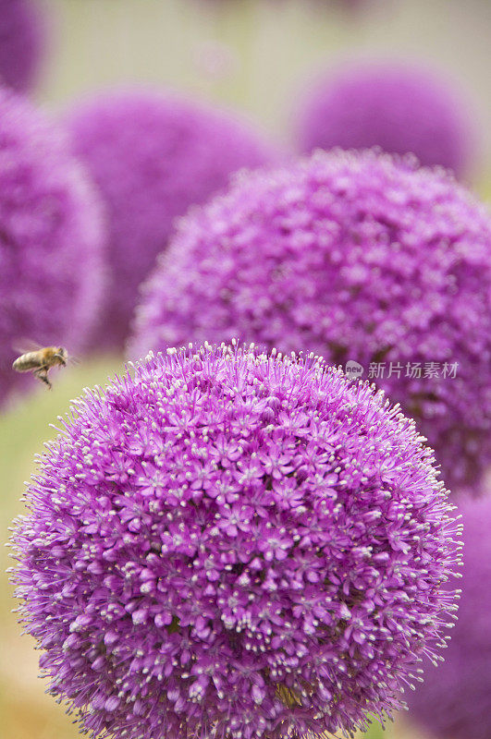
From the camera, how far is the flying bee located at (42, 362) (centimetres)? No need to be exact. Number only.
35
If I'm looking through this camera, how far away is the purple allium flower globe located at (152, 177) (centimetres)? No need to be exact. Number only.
50
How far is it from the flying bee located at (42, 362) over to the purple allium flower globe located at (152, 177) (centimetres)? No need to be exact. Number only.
17
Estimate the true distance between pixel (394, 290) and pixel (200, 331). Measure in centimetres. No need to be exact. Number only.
6
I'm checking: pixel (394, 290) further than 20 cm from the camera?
Yes.
